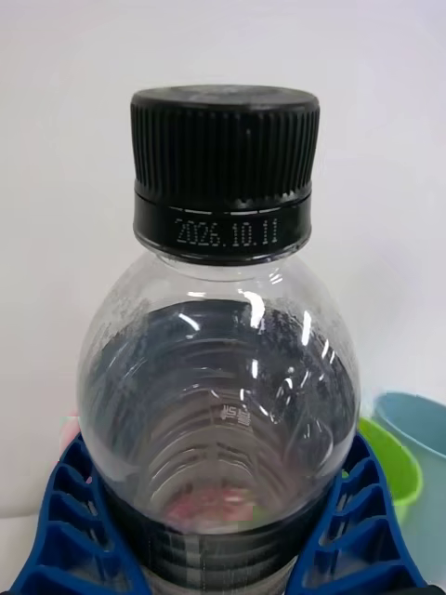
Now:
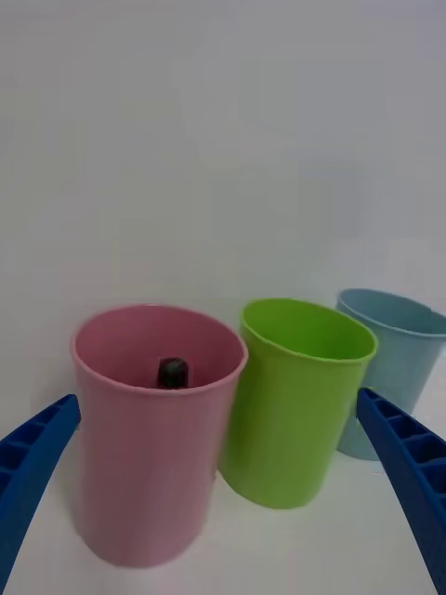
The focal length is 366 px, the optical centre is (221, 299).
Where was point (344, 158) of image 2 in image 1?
[390, 252]
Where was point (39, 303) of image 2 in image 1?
[53, 380]
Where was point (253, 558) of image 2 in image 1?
out of view
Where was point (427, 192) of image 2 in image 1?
out of view
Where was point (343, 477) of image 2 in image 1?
out of view
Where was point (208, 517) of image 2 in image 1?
out of view
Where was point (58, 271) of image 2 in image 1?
[77, 348]
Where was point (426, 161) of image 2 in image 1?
out of view
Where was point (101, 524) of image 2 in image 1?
out of view
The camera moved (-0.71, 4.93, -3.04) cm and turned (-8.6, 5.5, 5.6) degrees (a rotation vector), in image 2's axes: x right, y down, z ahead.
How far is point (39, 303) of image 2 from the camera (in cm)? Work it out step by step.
Same point in image 1: (53, 380)
Lens distortion: small
Without the rotation = (53, 380) rotated by (8.6, -5.5, -5.6) degrees = (20, 344)
Parallax in y = 344 - 303 = 41 px
Pixels from centre = 344 - 299 = 45 px
Depth = (focal length * move down - pixels from centre * move ahead) / parallax = (366 * 4.93 - 45 * (-3.04)) / 41 = (1804.38 - (-136.8)) / 41 = 1941.18 / 41 = 47.3 cm
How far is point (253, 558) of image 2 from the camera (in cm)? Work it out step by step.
Same point in image 1: out of view, so can't triangulate
Estimated depth: about 39.1 cm
